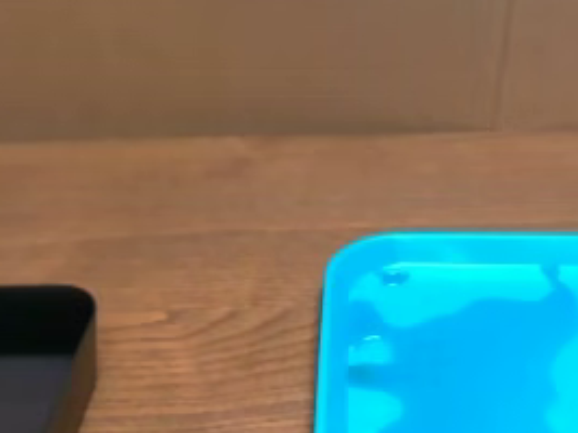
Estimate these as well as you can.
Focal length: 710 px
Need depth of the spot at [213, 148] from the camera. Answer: Around 60.4 cm
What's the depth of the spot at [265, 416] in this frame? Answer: Around 32.7 cm
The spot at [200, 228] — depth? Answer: Around 48.5 cm
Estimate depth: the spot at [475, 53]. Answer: Around 58.3 cm
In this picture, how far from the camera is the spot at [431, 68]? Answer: Around 59.3 cm
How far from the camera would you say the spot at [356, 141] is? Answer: Around 60.0 cm
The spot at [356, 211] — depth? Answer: Around 49.6 cm
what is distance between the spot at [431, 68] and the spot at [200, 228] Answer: Around 25.0 cm
